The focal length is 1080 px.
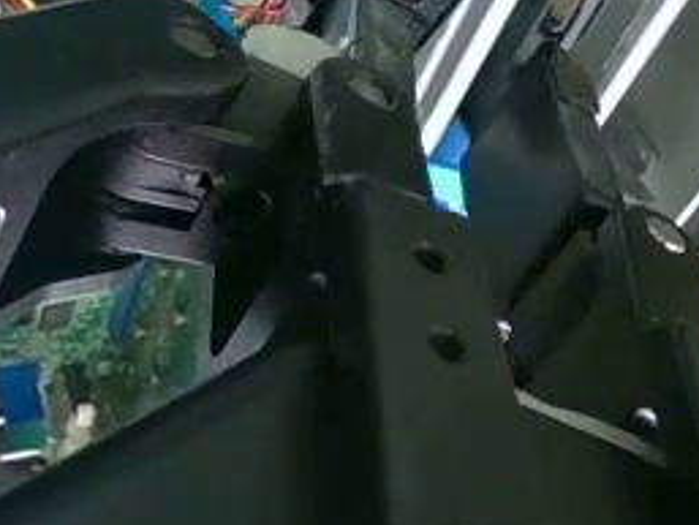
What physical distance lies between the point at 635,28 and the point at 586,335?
13.4 centimetres

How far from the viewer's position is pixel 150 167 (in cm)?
10.6

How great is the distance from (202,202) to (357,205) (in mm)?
24

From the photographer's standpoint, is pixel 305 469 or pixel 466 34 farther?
pixel 466 34

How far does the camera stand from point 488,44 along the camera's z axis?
22.4cm

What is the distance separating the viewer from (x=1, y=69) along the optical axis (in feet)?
0.297

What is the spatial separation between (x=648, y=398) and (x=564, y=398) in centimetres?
1.6

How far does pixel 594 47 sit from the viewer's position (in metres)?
0.228

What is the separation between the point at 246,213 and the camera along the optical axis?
4.41 inches

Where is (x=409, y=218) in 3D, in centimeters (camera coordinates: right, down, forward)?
(0.5, -0.4, 9.3)

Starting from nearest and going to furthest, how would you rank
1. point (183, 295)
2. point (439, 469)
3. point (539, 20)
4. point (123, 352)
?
point (439, 469) < point (539, 20) < point (183, 295) < point (123, 352)

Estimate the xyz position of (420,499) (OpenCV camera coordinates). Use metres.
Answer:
(0.004, 0.014, 0.069)

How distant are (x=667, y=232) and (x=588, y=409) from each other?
27 millimetres

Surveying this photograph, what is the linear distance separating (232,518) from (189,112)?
0.046m

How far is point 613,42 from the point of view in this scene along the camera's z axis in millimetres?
230

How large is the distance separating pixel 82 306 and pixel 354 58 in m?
0.373

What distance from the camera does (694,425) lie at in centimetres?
9.1

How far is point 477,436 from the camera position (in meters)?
0.076

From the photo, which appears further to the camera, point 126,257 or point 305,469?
point 126,257

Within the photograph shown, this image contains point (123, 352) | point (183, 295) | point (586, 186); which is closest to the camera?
point (586, 186)

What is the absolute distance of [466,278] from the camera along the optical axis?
0.089 meters

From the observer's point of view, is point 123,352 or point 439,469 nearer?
point 439,469

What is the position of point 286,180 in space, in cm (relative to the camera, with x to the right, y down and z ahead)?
(-0.6, -0.8, 10.9)
